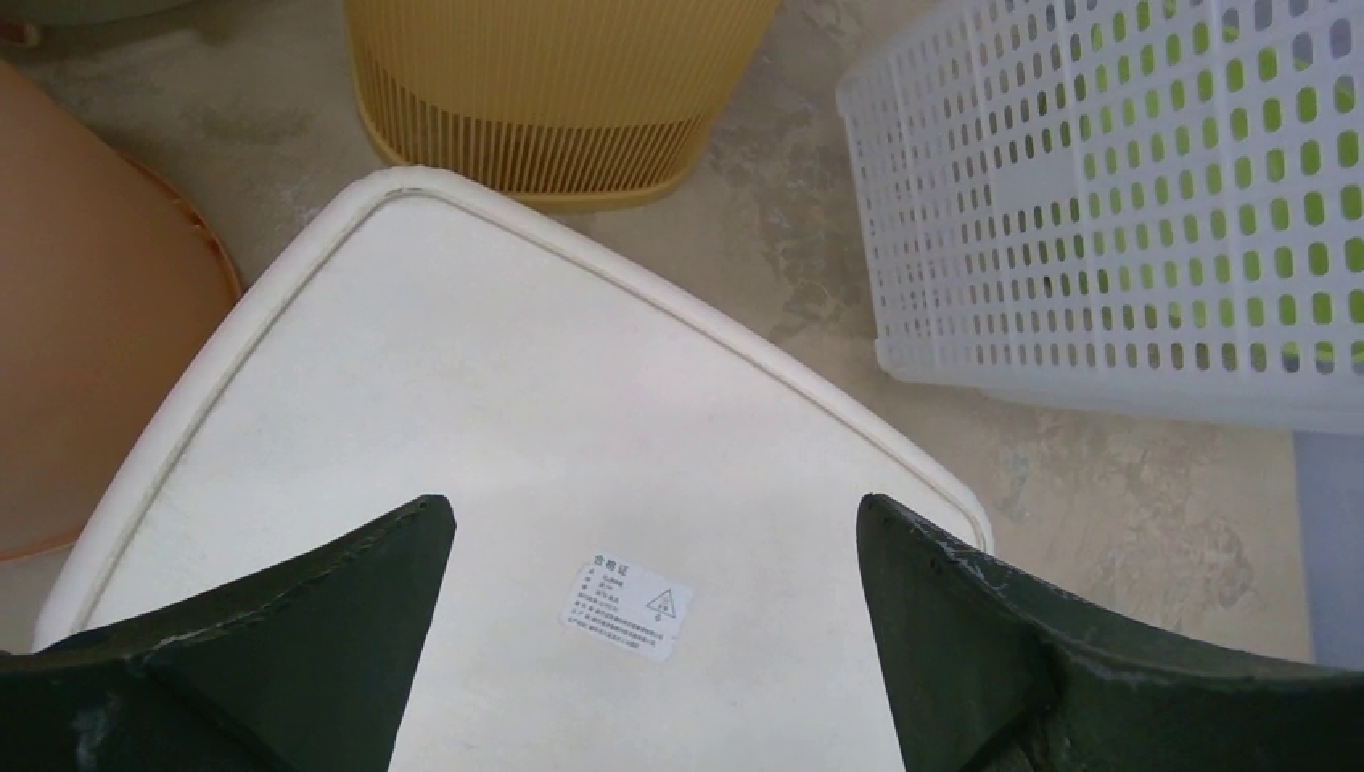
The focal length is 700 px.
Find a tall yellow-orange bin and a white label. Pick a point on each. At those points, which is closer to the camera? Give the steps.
Tall yellow-orange bin: at (555, 97), depth ≈ 35.6 cm
White label: at (628, 607), depth ≈ 27.4 cm
Compare the depths: 27.4 < 35.6
Closer: white label
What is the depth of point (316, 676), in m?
0.09
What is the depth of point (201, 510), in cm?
23.3
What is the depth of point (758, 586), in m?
0.29
